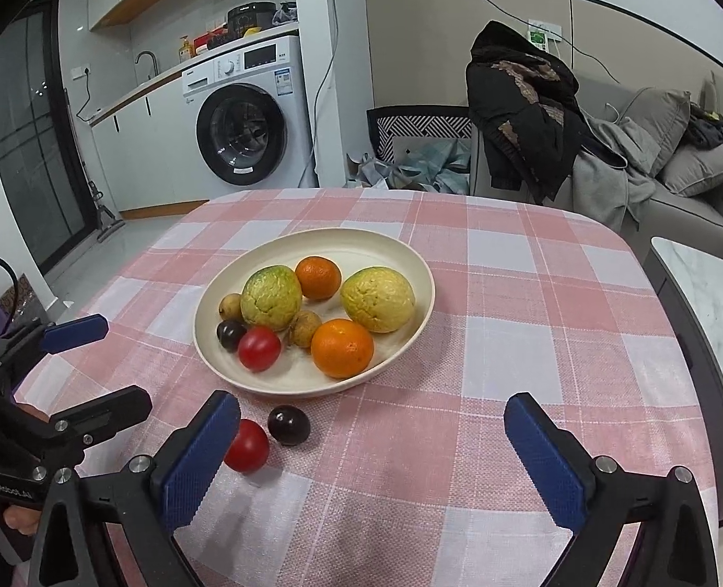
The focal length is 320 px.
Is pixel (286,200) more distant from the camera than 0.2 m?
Yep.

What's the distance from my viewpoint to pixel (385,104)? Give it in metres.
1.480

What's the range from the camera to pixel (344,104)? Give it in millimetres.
1128

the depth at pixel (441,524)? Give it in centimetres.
12.9

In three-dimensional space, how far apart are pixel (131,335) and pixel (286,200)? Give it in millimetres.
302

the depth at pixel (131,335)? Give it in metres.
0.267

